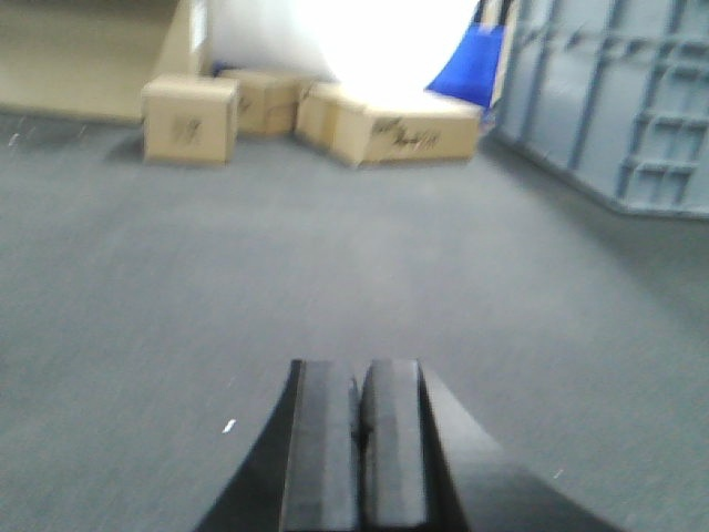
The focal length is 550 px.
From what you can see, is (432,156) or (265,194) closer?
(265,194)

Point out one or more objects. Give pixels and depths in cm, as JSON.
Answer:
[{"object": "blue-grey crate", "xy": [620, 100], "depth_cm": 79.1}]

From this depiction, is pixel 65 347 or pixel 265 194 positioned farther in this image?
pixel 265 194

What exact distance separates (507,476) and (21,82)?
1.09 meters

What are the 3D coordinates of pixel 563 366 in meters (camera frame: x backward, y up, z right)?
(-0.416, -0.090, 0.158)

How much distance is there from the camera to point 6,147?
2.530ft

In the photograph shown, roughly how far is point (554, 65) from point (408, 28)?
1.077 ft

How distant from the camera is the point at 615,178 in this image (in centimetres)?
79.0

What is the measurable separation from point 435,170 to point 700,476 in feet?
2.06

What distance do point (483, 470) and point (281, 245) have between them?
1.648ft

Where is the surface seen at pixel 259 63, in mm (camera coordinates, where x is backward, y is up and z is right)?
(-1121, 375, -192)

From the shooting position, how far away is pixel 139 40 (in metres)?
0.93

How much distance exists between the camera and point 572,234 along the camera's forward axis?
26.66 inches

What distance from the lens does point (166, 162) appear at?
2.575ft

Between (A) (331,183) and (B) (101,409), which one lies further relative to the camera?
(A) (331,183)

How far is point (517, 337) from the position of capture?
1.470 ft

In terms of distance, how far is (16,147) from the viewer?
77.5cm

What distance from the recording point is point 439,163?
36.95 inches
